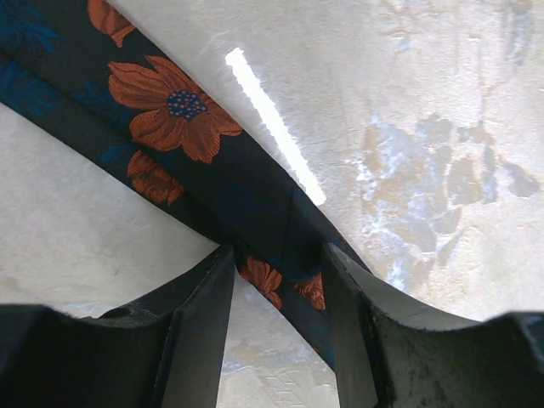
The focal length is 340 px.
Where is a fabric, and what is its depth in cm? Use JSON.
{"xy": [82, 72], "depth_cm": 10.5}
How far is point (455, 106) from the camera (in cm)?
15.5
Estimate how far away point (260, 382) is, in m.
0.187
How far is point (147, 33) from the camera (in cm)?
11.4
